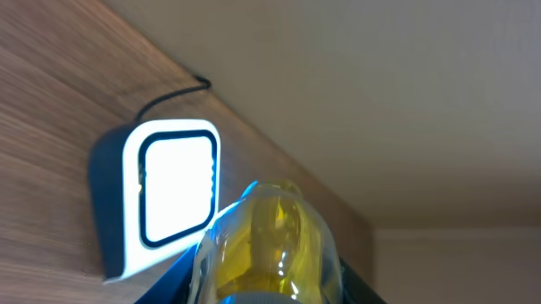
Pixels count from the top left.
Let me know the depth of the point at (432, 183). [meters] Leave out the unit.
0.519

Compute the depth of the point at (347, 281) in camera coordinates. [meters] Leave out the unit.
0.068

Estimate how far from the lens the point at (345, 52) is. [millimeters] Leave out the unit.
288

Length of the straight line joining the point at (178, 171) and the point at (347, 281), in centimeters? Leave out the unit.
17.1

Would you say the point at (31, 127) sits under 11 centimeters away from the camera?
No

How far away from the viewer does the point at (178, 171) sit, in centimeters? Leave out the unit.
21.5

